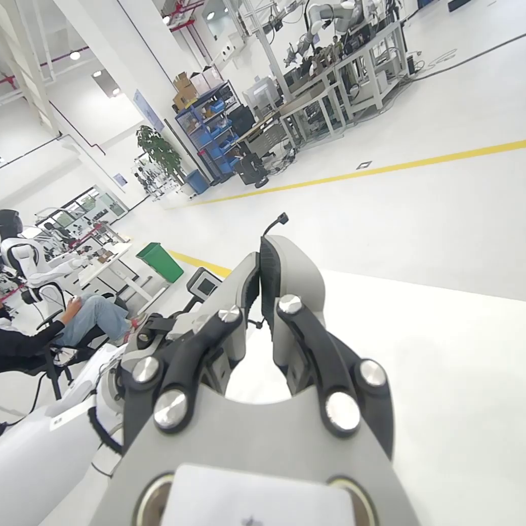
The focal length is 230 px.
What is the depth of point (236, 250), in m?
2.412
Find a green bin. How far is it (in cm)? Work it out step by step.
Pixel: (152, 255)
Endpoints: (145, 247), (175, 280)
Apparent span = √((175 − 145)² + (280 − 247)²) = 45 px
Real span ≈ 49.3 cm
Distance from the camera = focal length × real span / apparent span = 230 × 49.3 / 45 = 252.0 cm
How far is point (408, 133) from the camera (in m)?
2.278
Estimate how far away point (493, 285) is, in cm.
93.0
